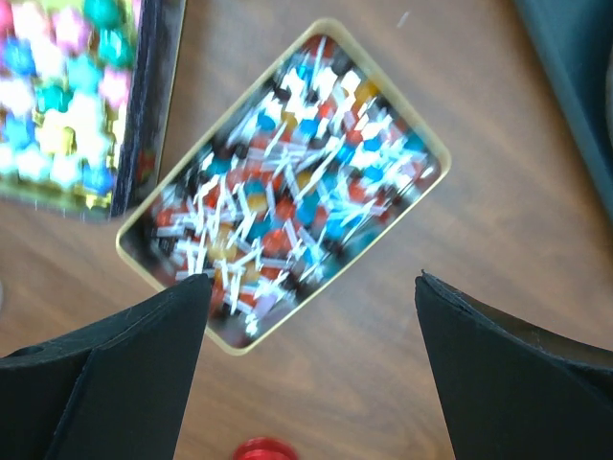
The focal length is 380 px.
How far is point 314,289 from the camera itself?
277mm

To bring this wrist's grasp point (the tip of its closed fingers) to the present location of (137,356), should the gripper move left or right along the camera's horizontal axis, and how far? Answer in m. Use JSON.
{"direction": "left", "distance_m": 0.042}

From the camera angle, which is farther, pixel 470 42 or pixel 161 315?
pixel 470 42

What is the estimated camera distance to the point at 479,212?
0.922 feet

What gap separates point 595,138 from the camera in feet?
0.799

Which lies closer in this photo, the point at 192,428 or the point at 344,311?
the point at 344,311

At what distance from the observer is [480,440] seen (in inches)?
3.58

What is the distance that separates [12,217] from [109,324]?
265 mm

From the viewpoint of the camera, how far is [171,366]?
11.2 cm

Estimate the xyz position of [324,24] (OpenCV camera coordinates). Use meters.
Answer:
(0.007, -0.141, 0.250)

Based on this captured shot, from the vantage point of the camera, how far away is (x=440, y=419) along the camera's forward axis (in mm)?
327

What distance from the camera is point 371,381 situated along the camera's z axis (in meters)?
0.318

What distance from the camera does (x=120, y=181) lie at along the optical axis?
228 millimetres

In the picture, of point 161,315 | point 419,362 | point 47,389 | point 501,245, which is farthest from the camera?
point 419,362

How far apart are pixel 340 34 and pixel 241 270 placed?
6.95 inches

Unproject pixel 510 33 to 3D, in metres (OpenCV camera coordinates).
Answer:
(0.132, -0.136, 0.250)

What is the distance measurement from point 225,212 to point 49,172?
126mm

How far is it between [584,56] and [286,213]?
0.226m

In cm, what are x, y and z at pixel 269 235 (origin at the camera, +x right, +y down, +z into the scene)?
(-3.2, -0.1, 26.8)

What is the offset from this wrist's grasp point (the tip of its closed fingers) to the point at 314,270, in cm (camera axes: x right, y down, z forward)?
(0.2, 0.7, 12.6)

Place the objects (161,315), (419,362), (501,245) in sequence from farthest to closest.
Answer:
1. (419,362)
2. (501,245)
3. (161,315)

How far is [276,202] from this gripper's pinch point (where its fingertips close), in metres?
0.123

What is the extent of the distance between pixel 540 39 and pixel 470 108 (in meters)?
0.055

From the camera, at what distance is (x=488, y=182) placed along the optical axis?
0.903 feet

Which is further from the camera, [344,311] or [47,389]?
[344,311]

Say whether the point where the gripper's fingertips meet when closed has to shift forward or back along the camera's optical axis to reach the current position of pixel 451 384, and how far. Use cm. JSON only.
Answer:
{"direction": "back", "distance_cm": 3.9}

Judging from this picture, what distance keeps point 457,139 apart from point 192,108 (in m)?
0.189
